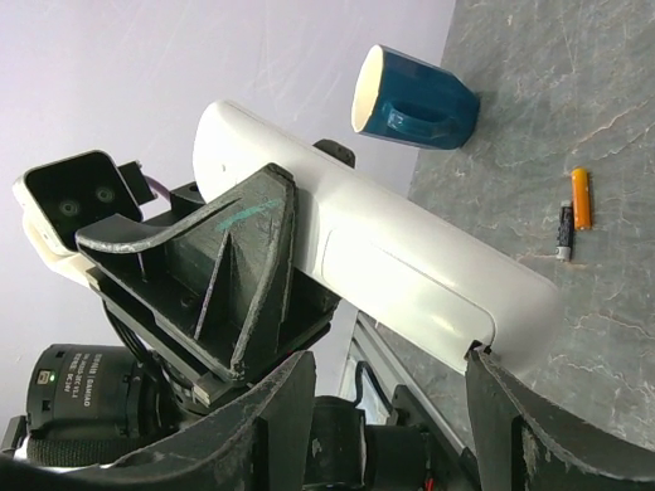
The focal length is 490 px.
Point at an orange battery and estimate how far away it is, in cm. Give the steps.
Location: (581, 202)
Endpoints: (579, 167), (583, 229)
Size in pixels = sqrt((583 - 579)^2 + (229 - 167)^2) = 62 px
Physical size: about 4.4 cm
Depth = focal length * physical size / size in pixels = 490 * 4.4 / 62 = 34.8 cm
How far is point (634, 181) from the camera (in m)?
0.301
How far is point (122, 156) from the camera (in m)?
0.583
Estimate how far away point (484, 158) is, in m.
0.474
